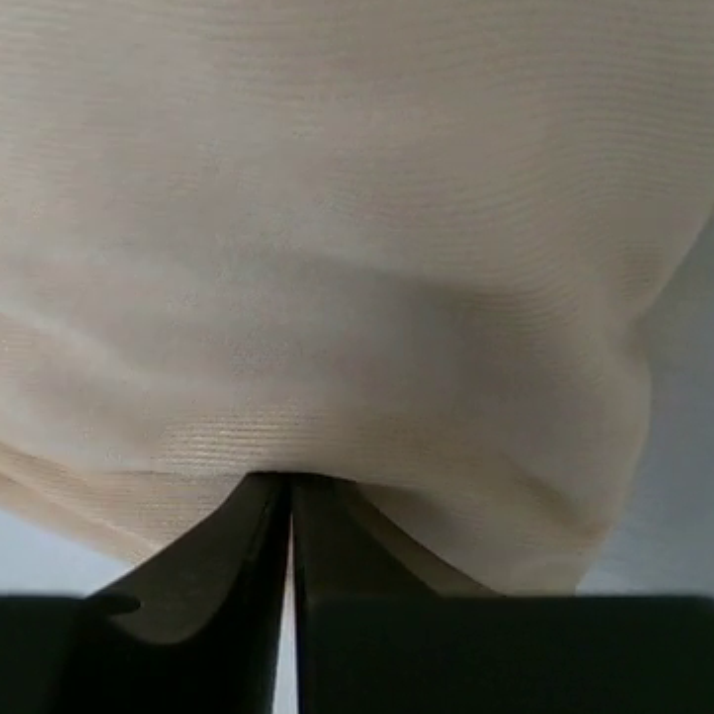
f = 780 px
the trousers at pixel <206, 182> lateral position vs fingertips: Left by 1.1 cm.
viewer distance to the trousers at pixel <206, 182>: 11.0 cm.
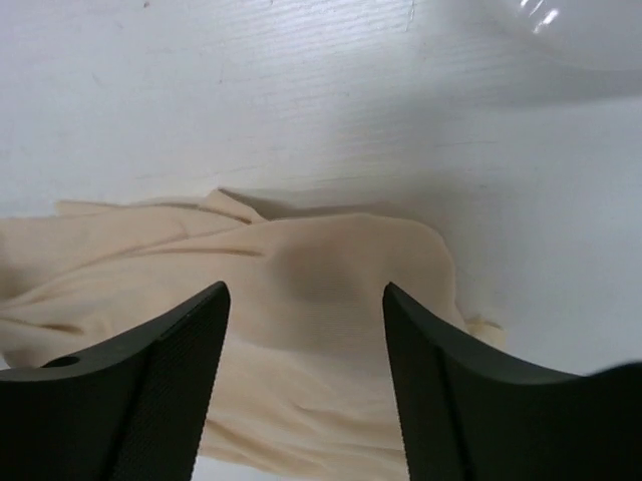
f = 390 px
the trousers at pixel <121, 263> lateral position vs fingertips: Left by 12.4 cm.
viewer distance to the trousers: 25.5 cm.
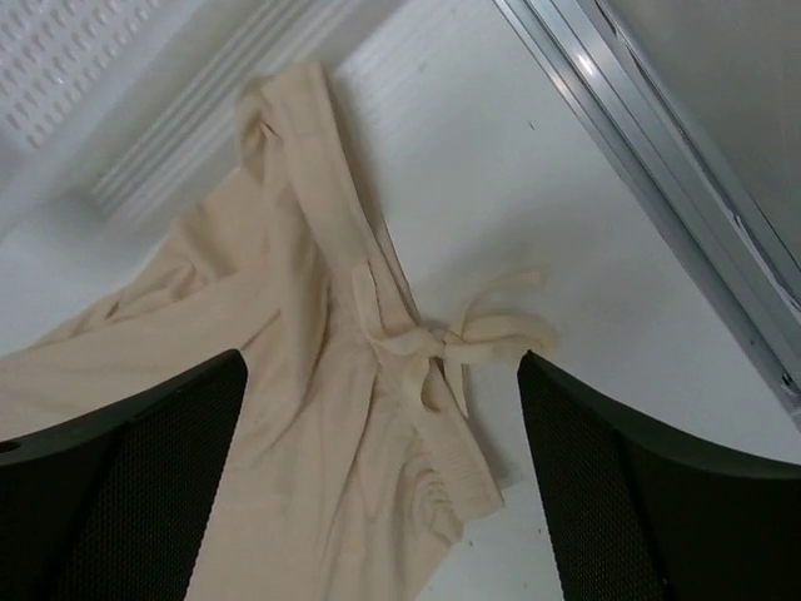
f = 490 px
the waistband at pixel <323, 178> lateral position vs fingertips: Left by 4.1 cm.
viewer distance to the waistband: 29.5 cm.
